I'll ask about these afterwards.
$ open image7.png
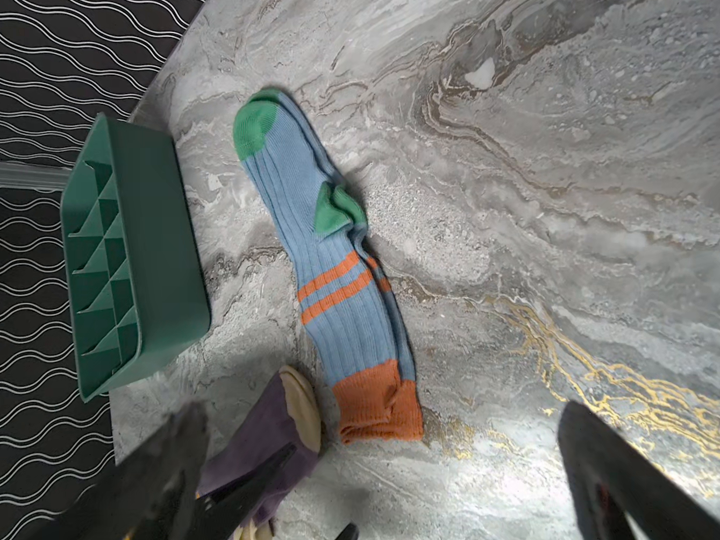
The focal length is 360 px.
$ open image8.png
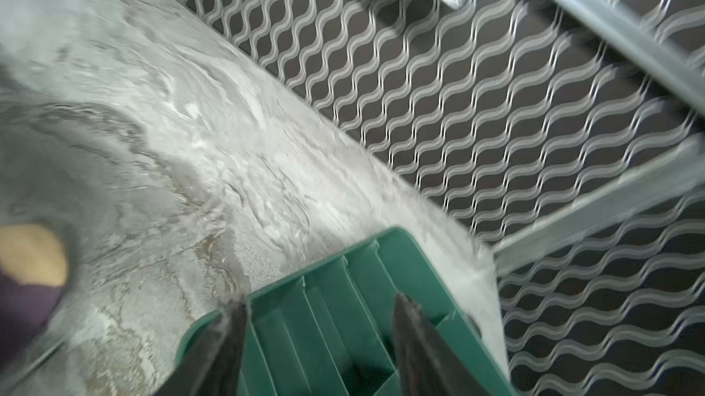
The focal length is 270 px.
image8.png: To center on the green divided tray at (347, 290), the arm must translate right.
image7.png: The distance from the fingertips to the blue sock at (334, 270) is 22.6 cm.
